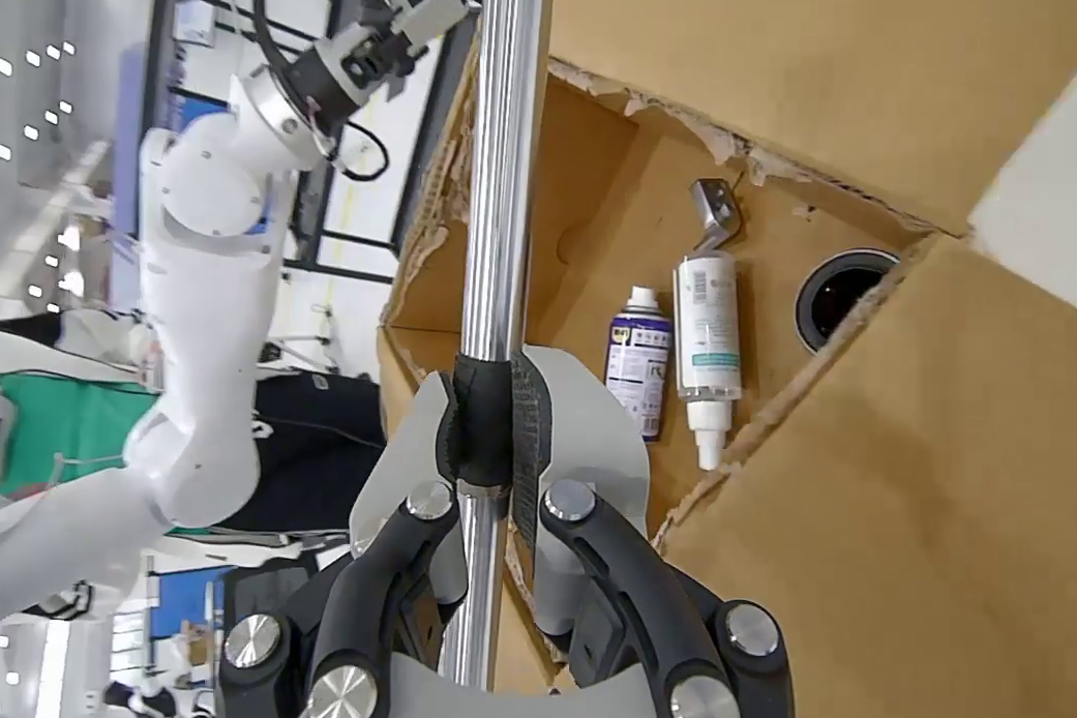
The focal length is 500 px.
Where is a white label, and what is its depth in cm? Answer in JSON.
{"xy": [709, 308], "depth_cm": 31.3}
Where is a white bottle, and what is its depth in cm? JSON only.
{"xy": [709, 381], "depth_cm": 31.2}
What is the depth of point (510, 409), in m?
0.120
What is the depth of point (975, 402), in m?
0.114
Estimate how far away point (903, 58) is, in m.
0.121
